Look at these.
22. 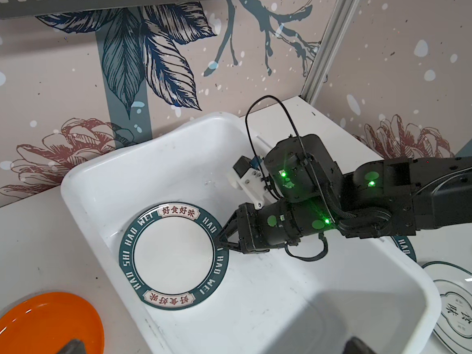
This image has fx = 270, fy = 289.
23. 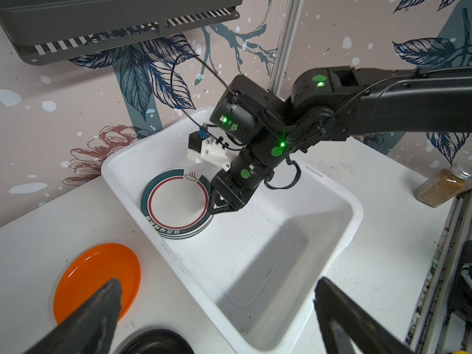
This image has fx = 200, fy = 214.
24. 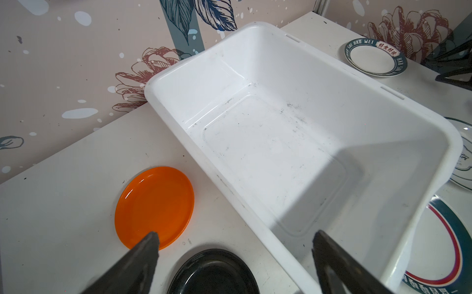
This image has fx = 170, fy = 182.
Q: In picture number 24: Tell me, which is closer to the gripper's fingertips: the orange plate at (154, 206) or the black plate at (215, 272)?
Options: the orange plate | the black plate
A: the black plate
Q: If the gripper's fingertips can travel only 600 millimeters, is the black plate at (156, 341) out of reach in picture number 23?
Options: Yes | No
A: No
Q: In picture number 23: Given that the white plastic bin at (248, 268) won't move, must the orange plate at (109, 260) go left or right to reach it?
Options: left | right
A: right
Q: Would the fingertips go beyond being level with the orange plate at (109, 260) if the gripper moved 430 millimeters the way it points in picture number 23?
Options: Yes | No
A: Yes
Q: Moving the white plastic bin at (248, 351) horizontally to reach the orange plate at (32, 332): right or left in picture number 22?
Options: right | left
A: left
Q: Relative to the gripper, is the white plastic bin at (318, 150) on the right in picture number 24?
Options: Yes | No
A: Yes
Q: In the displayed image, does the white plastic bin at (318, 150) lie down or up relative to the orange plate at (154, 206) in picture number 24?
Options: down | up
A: up
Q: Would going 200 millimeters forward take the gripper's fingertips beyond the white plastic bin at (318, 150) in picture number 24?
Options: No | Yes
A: No
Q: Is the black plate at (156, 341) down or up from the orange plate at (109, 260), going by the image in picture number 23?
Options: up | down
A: down
